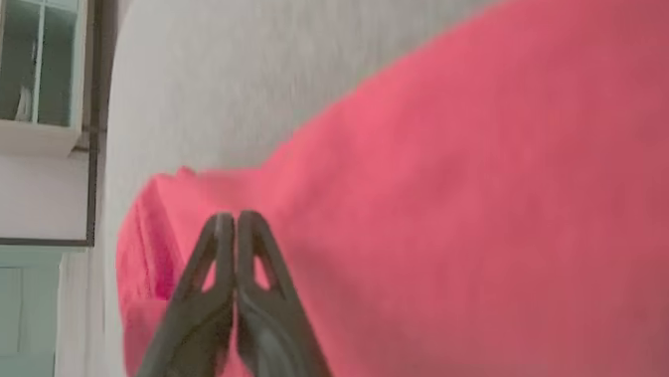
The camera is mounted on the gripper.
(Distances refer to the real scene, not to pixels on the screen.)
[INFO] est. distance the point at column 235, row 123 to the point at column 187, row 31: 3.8 in
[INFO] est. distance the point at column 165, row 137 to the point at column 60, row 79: 80.5 in
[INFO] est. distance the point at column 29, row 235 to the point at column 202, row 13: 84.2 in
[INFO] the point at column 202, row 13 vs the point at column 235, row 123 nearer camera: The point at column 235, row 123
